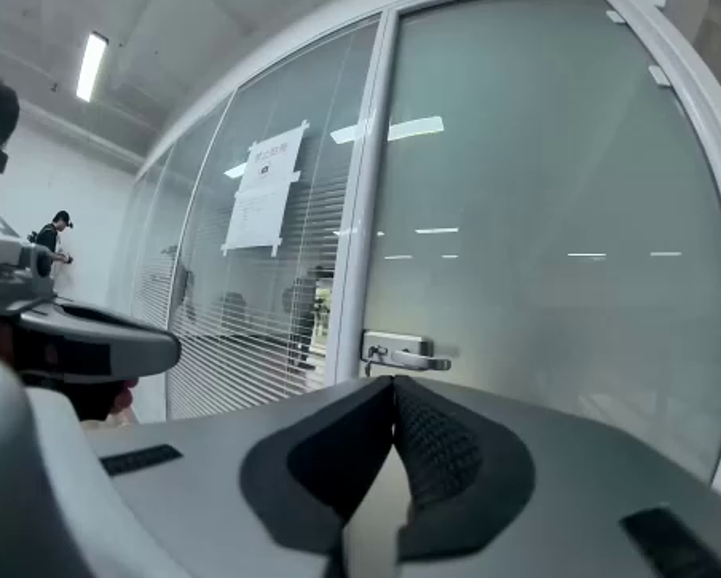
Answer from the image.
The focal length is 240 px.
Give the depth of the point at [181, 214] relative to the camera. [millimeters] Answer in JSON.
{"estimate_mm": 1183}

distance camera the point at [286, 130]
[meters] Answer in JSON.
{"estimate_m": 0.785}

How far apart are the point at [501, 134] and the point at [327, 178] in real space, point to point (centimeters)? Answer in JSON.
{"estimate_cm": 48.5}

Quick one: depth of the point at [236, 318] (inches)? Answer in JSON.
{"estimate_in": 31.0}

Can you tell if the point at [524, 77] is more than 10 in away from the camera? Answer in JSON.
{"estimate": true}

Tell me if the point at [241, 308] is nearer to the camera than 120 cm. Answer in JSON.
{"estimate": true}

